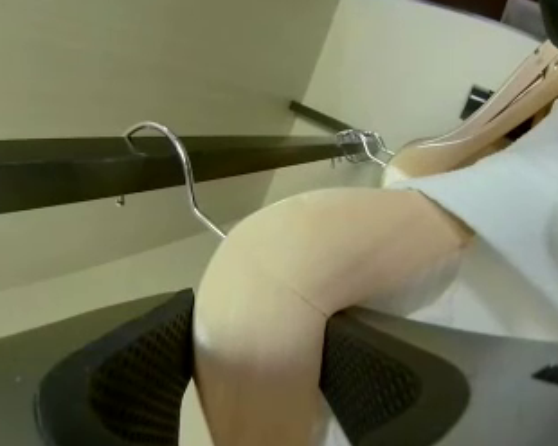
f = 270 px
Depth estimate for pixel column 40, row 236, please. Around 262 millimetres.
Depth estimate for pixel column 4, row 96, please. Around 151 millimetres.
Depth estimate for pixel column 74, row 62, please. Around 183 millimetres.
